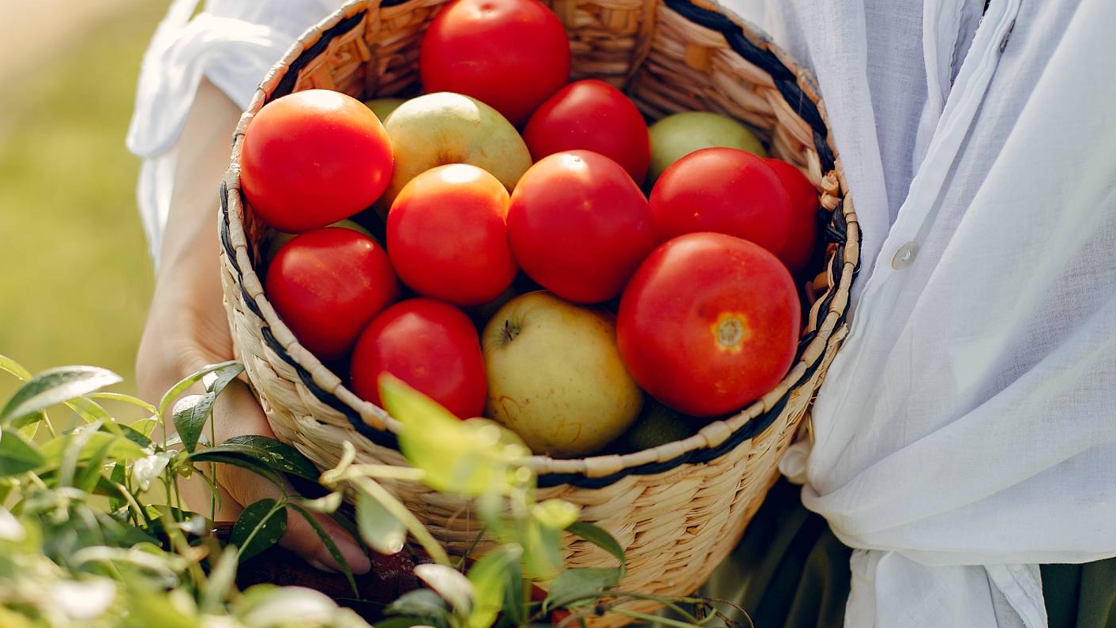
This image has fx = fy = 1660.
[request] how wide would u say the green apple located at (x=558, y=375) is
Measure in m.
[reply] The green apple located at (x=558, y=375): about 0.074 m.
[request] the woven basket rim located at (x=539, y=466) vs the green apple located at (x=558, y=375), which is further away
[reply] I'd go with the green apple.
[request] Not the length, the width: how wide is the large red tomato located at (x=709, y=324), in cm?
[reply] 7.5 cm or so.
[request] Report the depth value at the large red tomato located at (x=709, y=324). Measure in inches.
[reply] 25.9 in, roughly.
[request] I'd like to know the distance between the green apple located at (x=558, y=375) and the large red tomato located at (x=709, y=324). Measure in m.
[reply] It's about 0.082 m.
